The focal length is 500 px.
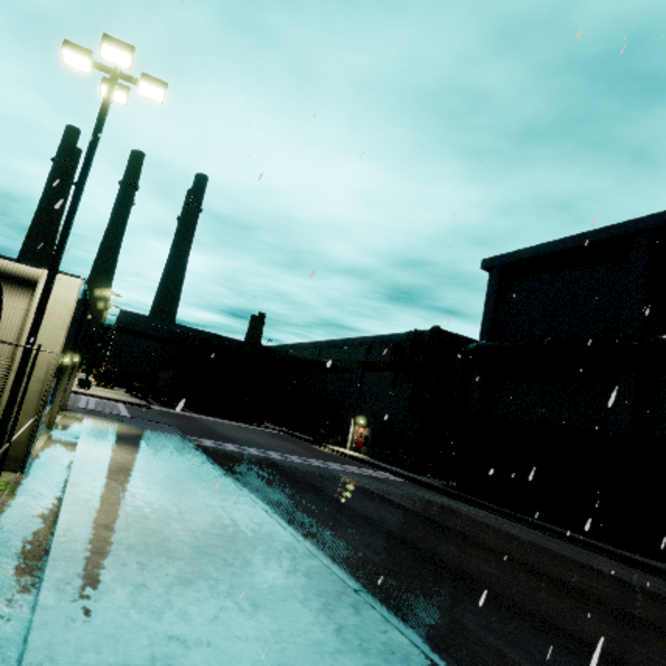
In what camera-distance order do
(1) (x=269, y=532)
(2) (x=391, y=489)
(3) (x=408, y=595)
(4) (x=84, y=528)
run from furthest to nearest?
(2) (x=391, y=489), (1) (x=269, y=532), (3) (x=408, y=595), (4) (x=84, y=528)

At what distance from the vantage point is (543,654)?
29.5ft

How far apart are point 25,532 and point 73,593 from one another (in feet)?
9.59

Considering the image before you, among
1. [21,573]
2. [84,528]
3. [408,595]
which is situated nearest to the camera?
[21,573]

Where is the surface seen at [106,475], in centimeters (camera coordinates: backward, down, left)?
(-1319, 384, 618)

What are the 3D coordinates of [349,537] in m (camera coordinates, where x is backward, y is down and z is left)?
(-13.99, 5.60, -0.37)

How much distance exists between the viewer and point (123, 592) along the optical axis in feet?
21.7

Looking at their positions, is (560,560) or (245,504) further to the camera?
(560,560)

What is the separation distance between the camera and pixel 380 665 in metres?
6.47

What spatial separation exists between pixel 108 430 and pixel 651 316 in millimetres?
26265

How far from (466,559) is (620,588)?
4967mm

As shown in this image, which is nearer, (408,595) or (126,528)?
(126,528)

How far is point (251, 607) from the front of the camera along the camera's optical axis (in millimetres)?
7180

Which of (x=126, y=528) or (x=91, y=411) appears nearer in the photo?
(x=126, y=528)

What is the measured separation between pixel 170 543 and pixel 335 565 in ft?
10.7

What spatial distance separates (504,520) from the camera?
25228 mm

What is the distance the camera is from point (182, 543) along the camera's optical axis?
9172 millimetres

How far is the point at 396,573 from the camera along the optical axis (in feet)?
38.2

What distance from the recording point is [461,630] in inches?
359

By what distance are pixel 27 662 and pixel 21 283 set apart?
10.1 metres

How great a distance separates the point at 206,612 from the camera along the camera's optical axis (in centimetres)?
667

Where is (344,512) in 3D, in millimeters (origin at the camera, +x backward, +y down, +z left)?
(-17436, 6144, -304)

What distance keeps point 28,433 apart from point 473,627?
1076cm
